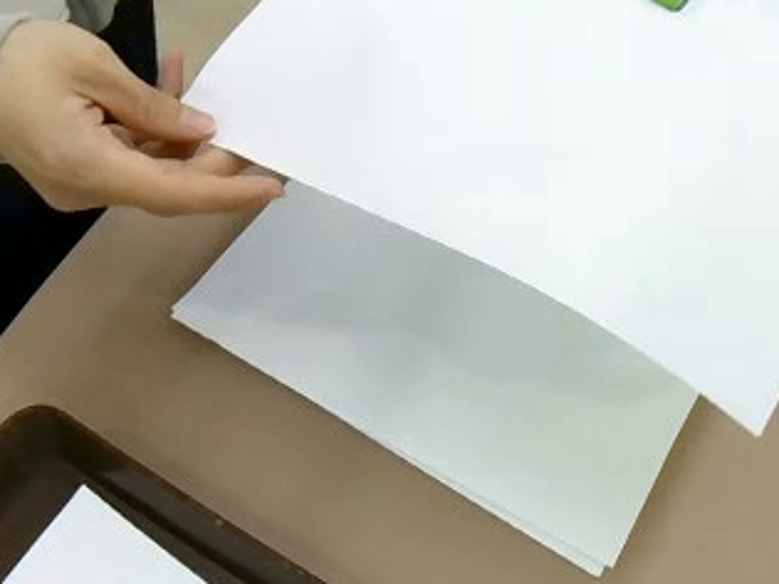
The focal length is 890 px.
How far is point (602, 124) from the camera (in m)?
0.37
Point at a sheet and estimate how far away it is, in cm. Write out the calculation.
Pixel: (461, 369)
Endpoints: (243, 235), (651, 483)
Apparent span = sqrt((651 - 243)^2 + (483 - 235)^2) = 477 px
True span ≈ 29.3 cm
Distance = focal length * true span / apparent span = 890 * 29.3 / 477 = 54.7 cm
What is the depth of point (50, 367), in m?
0.50
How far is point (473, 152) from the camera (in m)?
0.37
